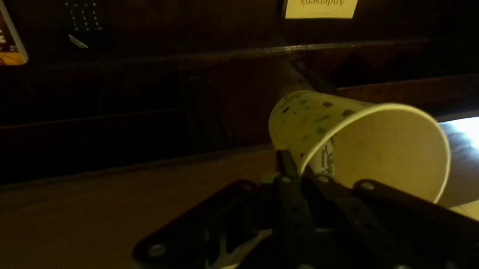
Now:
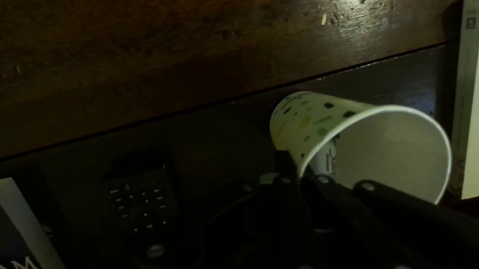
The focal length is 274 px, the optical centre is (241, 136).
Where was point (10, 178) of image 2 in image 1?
out of view
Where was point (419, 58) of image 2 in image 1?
out of view
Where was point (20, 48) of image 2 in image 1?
out of view
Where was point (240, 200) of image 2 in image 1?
on the gripper
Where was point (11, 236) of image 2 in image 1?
out of view
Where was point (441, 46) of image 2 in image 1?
out of view
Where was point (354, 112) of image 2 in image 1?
moved
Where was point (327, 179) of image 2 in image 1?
on the gripper
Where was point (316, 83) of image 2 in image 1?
out of view
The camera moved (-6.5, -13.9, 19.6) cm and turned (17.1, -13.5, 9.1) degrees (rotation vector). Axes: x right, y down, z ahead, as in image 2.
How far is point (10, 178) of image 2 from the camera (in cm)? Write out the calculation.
In image 1: out of view, so can't triangulate
Depth: about 22.7 cm
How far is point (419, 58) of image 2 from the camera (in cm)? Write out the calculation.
In image 1: out of view, so can't triangulate
Depth: about 25.0 cm
